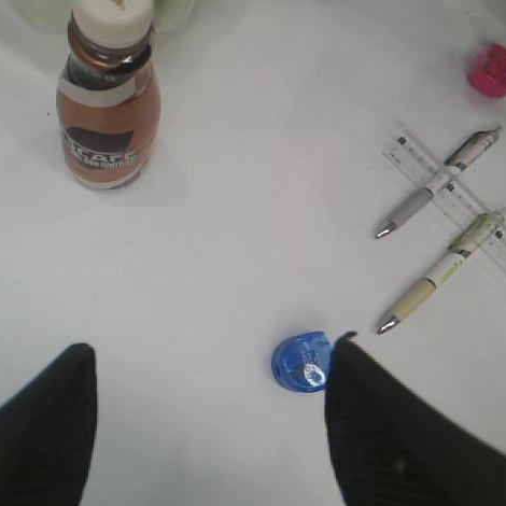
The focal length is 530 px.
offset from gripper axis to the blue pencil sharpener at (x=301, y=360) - 0.060 metres to the right; 0.120 metres down.
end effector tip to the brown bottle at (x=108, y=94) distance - 0.171 metres.
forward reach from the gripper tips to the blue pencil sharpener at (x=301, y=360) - 0.189 metres.
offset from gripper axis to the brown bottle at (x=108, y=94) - 0.048 metres to the left; 0.048 metres up.
